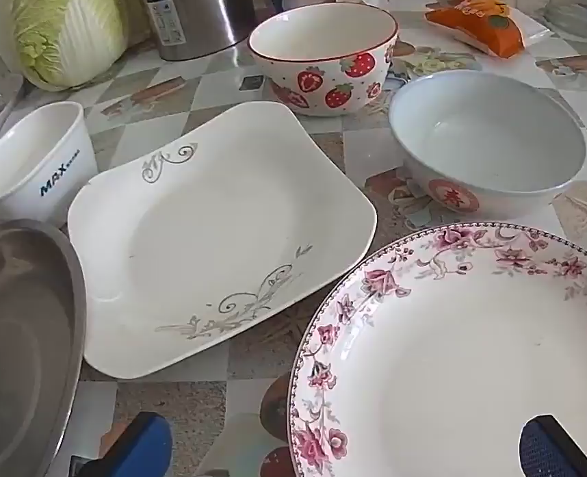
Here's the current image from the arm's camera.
* **pixel [392, 378] observed depth:** 17.9 centimeters
* **pixel [507, 45] farther than pixel [156, 286] by:** 9.3 centimeters
* **excess range of pixel [586, 45] relative to pixel [448, 260]:** 16.7 centimeters
* **camera-to-pixel [73, 29] distance:** 38.8 centimeters
